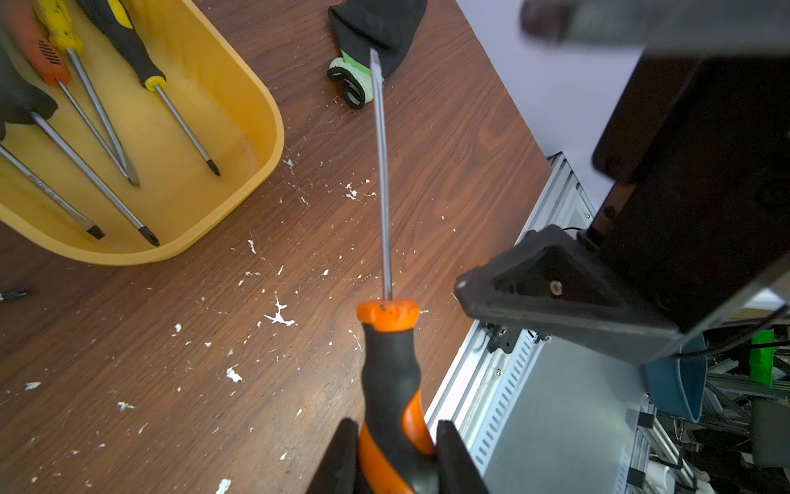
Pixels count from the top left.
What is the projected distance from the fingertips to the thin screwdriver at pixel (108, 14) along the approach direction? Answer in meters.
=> 0.197 meters
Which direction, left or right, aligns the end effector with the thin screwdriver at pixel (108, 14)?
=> Left
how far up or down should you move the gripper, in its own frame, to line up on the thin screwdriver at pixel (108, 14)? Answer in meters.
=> Up: 0.151 meters
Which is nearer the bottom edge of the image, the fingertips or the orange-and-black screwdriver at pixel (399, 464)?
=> The orange-and-black screwdriver at pixel (399, 464)
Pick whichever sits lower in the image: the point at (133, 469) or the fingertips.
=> The point at (133, 469)
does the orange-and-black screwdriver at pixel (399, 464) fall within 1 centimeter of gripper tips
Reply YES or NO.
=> NO
